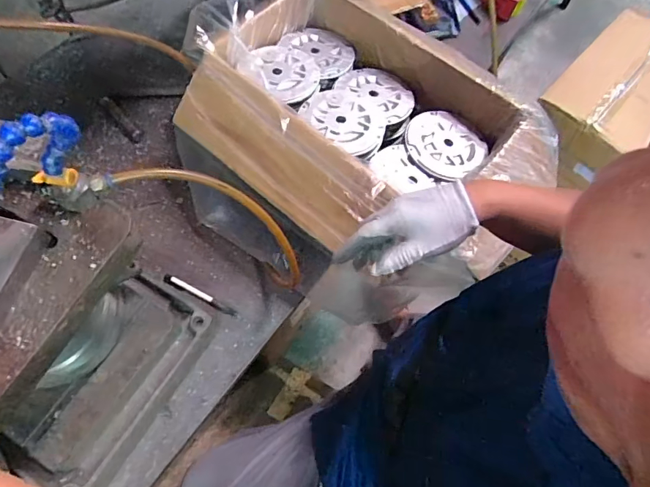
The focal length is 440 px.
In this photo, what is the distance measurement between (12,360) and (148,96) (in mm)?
688

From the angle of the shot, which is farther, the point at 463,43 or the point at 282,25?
the point at 463,43

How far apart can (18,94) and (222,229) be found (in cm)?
57.4

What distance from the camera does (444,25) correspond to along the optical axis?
3.236 ft

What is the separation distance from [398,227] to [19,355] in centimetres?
36.3

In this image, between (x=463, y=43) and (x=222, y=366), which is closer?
(x=222, y=366)

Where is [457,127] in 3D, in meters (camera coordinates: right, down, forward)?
(0.217, -0.189, 0.714)

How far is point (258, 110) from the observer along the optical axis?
2.090 ft

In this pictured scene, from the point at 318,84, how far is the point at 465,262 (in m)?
0.38

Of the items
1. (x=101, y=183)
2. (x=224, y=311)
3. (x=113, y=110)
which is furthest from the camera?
(x=113, y=110)

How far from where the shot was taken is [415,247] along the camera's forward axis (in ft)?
1.44

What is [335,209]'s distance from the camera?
0.61 meters

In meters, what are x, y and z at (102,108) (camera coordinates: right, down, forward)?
(-0.449, -0.273, 0.884)

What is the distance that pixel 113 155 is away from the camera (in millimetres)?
857

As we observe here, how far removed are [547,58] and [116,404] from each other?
6.292 feet

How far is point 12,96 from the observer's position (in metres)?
0.91

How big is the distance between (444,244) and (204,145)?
0.43m

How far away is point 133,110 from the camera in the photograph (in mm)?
900

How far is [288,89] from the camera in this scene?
0.71m

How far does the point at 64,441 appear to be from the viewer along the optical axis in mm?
557

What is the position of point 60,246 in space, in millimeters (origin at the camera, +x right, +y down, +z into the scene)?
(-254, 3, 420)

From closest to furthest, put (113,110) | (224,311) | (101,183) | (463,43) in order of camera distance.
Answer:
(101,183)
(224,311)
(113,110)
(463,43)

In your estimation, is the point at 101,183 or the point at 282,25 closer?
the point at 101,183
